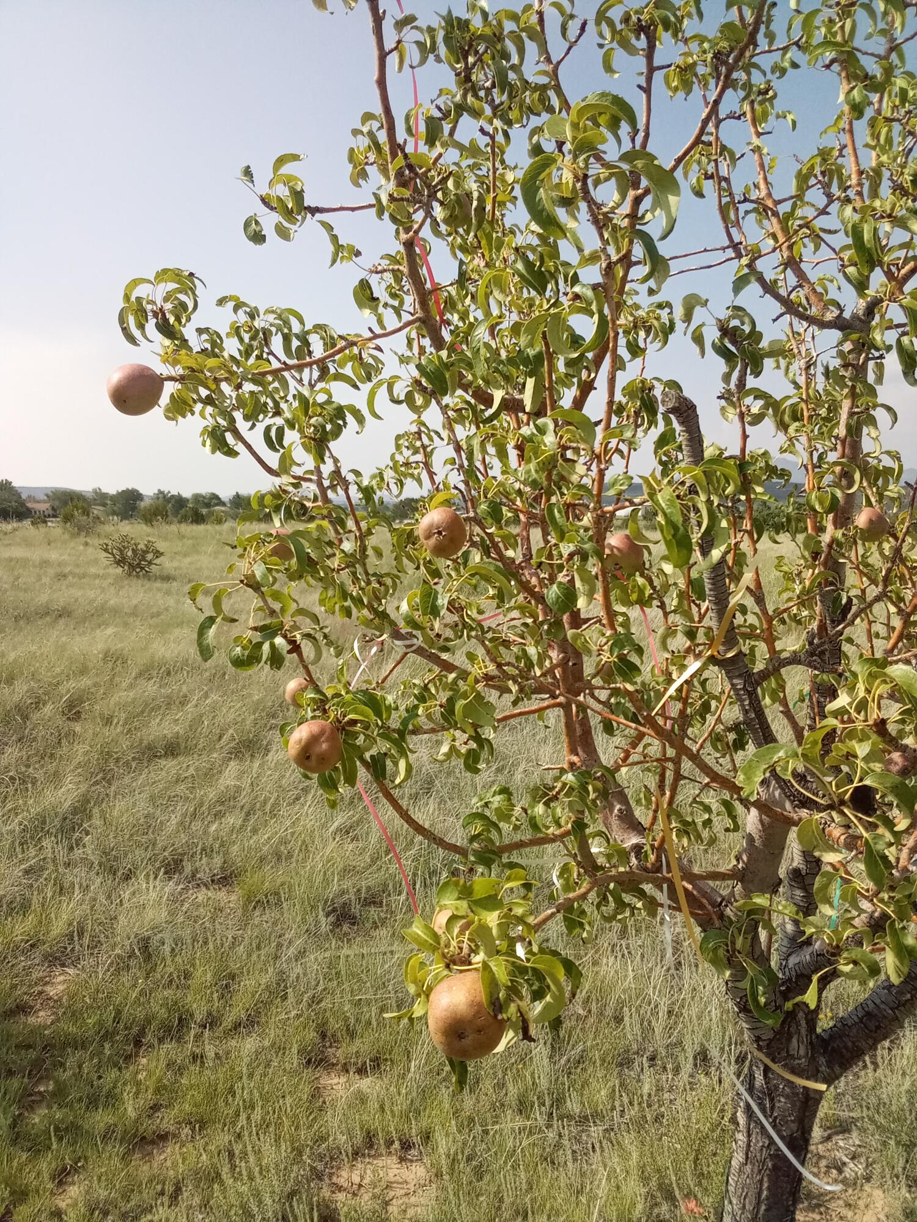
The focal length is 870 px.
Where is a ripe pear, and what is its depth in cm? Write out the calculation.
Location: (462, 1018)
Edge pixels: (449, 975), (477, 1059)
Size in pixels = √((477 − 449)² + (1059 − 975)²) = 89 px
Actual size ≈ 7.3 cm
Depth = focal length × actual size ÷ size in pixels = 870 × 7.3 ÷ 89 = 71.4 cm
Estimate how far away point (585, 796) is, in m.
1.04
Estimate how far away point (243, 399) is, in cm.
103.5
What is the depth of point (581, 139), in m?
0.71
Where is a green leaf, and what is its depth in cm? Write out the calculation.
Location: (656, 184)
Edge pixels: (636, 149), (673, 227)
Size in pixels = √((673 − 636)² + (227 − 149)²) = 86 px
Actual size ≈ 6.9 cm
Depth = focal length × actual size ÷ size in pixels = 870 × 6.9 ÷ 86 = 69.8 cm
